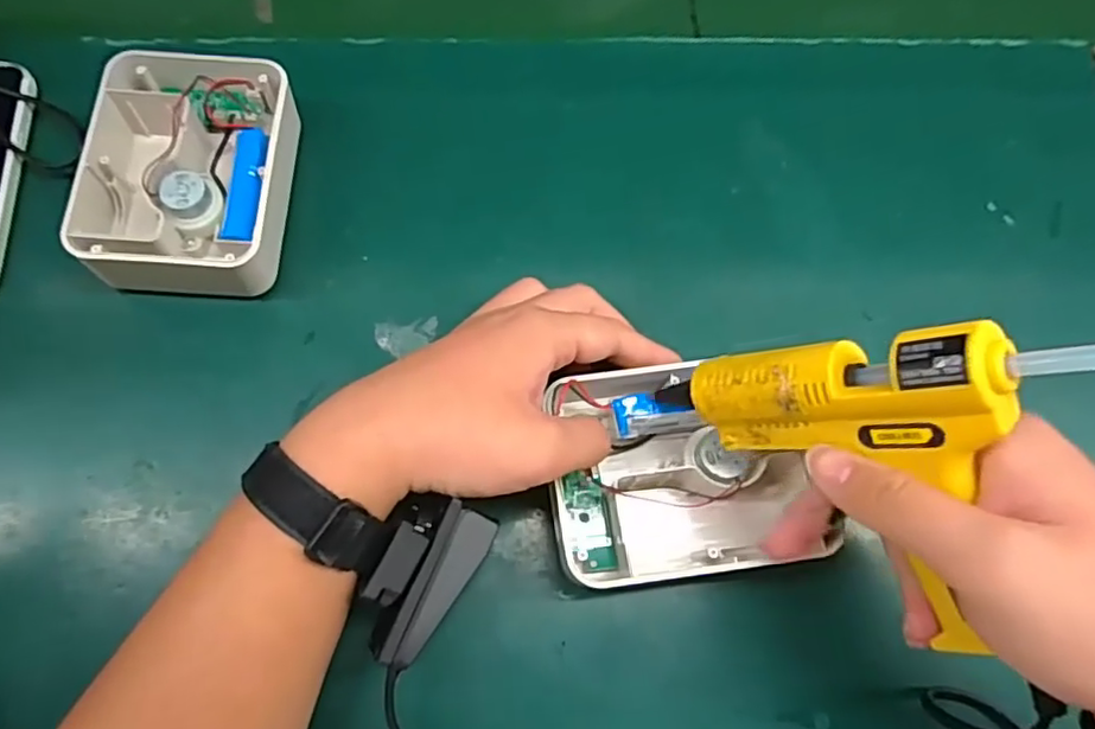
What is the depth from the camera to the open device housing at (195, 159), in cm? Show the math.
Edge pixels: (179, 53), (179, 295)
Physical size across the line of sight ≈ 13.2 cm
Size in the image = 295 − 53 = 242 px
Focal length ≈ 700 px
Distance = focal length × physical size ÷ size in the image = 700 × 13.2 ÷ 242 = 38.2 cm
